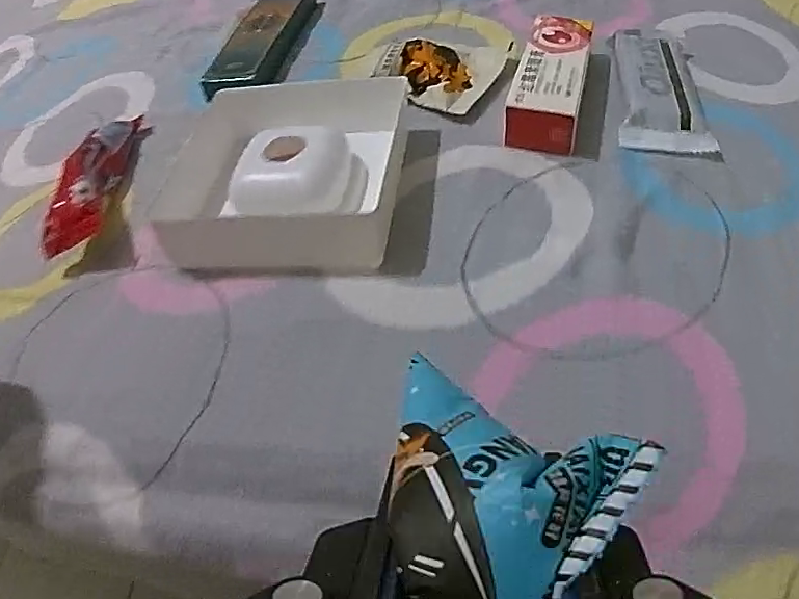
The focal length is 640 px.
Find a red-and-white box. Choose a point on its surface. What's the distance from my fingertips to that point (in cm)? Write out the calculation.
Where the fingertips would meet: pixel (484, 499), depth ~ 12.9 cm
Red-and-white box: pixel (552, 80), depth ~ 29.0 cm
Forward = object depth - fingertip depth = 29.0 - 12.9 = 16.1 cm
Right of the fingertips ~ 3.4 cm
Down from the fingertips ~ -15.2 cm
Total distance = sqrt(forward**2 + right**2 + down**2) = sqrt(16.1**2 + 3.4**2 + (-15.2)**2) = 22.4 cm
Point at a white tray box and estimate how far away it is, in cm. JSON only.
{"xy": [231, 246], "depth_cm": 24.0}
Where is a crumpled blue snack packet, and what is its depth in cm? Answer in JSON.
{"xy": [468, 547], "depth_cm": 8.6}
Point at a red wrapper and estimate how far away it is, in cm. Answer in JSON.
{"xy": [90, 184], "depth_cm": 25.4}
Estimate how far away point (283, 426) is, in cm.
21.2
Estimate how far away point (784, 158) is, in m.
0.289
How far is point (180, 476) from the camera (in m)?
0.205
